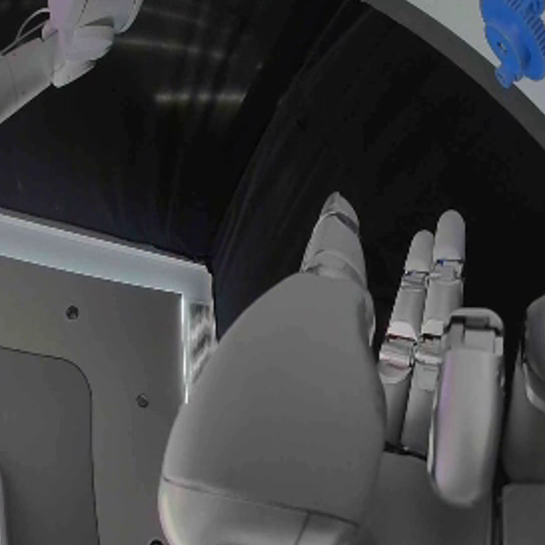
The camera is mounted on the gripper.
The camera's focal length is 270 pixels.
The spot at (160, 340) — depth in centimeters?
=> Roughly 117.5 centimeters from the viewpoint.
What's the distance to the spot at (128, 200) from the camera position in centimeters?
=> 111.9 centimeters or so.
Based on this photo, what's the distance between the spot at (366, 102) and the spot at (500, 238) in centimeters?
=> About 39.8 centimeters, straight-line.
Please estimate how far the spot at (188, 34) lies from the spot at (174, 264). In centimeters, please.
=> It's about 84.4 centimeters.
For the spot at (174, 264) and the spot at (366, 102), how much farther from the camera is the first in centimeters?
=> by 79.1 centimeters
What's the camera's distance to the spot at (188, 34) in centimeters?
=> The spot at (188, 34) sits about 72.5 centimeters away.
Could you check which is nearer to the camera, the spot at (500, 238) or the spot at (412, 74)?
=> I'd say the spot at (500, 238).
